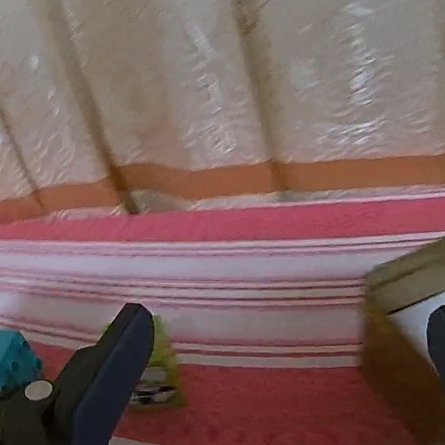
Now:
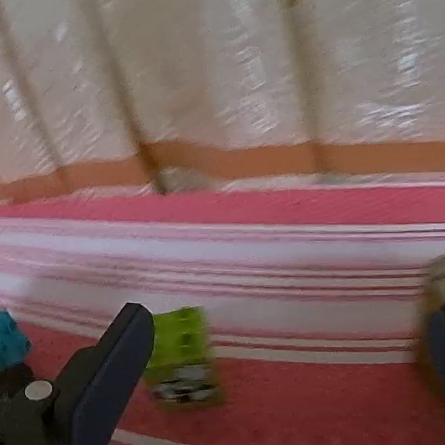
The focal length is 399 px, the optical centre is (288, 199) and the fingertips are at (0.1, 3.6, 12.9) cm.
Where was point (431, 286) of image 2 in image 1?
[372, 294]
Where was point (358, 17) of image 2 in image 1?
[311, 40]
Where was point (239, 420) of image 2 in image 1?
[196, 420]
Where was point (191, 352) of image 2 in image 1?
[154, 358]
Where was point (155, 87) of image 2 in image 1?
[123, 112]
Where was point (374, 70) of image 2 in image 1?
[328, 91]
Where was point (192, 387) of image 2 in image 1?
[152, 389]
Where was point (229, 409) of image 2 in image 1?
[188, 410]
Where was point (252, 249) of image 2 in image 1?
[216, 264]
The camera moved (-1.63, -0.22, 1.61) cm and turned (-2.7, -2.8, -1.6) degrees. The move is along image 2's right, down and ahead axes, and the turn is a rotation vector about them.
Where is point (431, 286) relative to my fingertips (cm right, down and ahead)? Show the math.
Same point in image 1: (372, 294)
Lens distortion: too large to triangulate
Depth ≈ 16.0 cm
Right of the camera ≈ 6.1 cm
Down from the camera ≈ 3.7 cm
From the fingertips = (right, down, depth) − fingertips = (6.1, 3.7, 16.0) − (0.1, 3.6, 12.9) = (6.0, 0.1, 3.1) cm
Is that point where the fingertips would close? no
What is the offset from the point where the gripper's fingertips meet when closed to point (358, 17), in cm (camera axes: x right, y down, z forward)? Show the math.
Same point in image 1: (311, 40)
Lens distortion: too large to triangulate
Depth ≈ 26.9 cm
Right of the camera ≈ 5.2 cm
Down from the camera ≈ -13.5 cm
From the fingertips = (right, down, depth) − fingertips = (5.2, -13.5, 26.9) − (0.1, 3.6, 12.9) = (5.1, -17.1, 14.0) cm
Is that point where the fingertips would close? no
